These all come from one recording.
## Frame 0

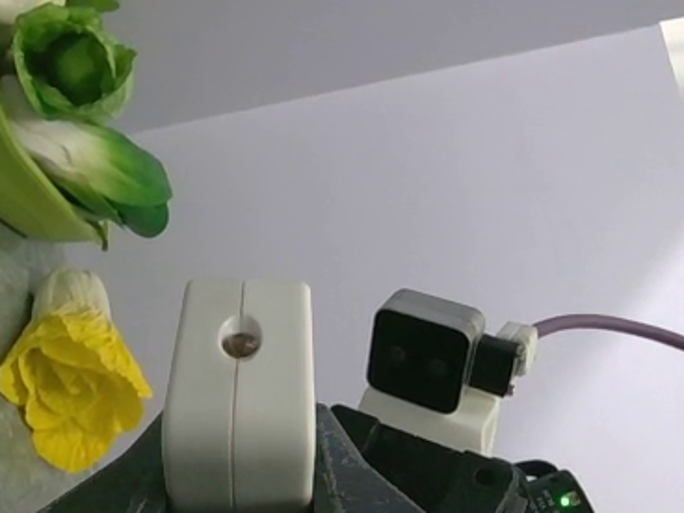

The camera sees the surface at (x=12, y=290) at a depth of 26 inches.
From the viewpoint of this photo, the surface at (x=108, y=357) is 24 inches away.
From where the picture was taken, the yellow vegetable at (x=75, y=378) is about 25 inches away.
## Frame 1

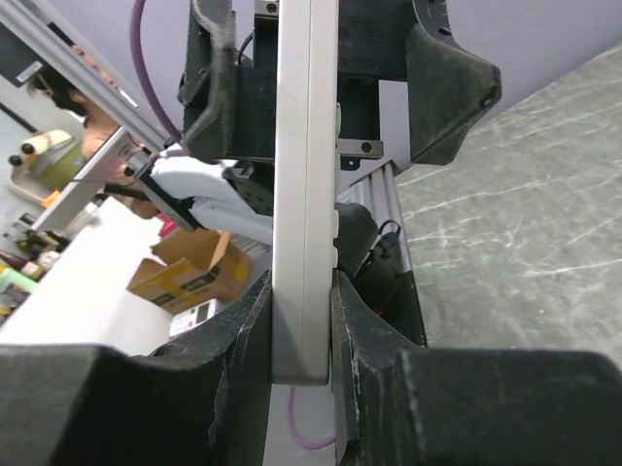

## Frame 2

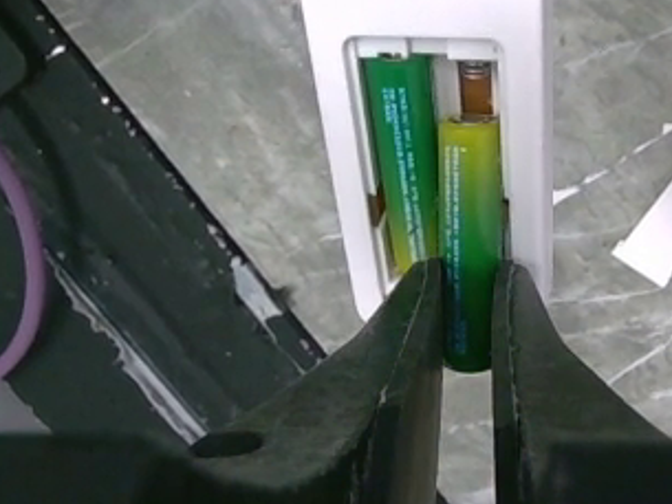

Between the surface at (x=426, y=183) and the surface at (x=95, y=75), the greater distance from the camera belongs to the surface at (x=95, y=75).
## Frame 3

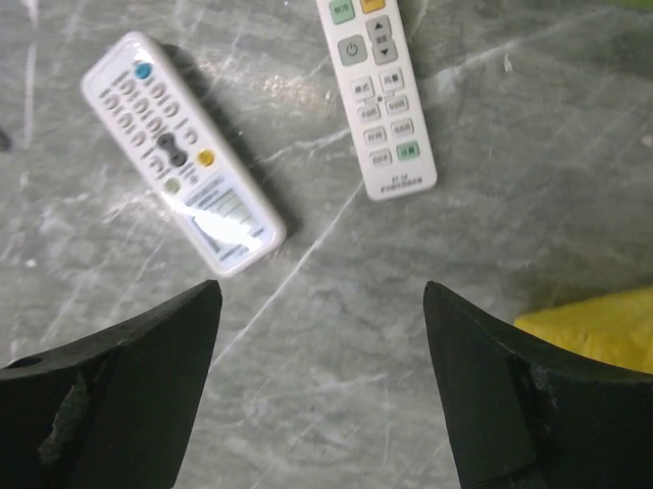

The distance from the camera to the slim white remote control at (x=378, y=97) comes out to 7 inches.
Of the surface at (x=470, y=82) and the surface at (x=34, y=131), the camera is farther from the surface at (x=34, y=131).
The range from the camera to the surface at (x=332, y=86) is 8 inches.
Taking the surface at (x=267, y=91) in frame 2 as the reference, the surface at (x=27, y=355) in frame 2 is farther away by 2 inches.
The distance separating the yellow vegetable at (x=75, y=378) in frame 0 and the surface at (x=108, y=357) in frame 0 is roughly 2 inches.
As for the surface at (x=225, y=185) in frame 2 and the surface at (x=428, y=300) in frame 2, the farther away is the surface at (x=225, y=185) in frame 2.
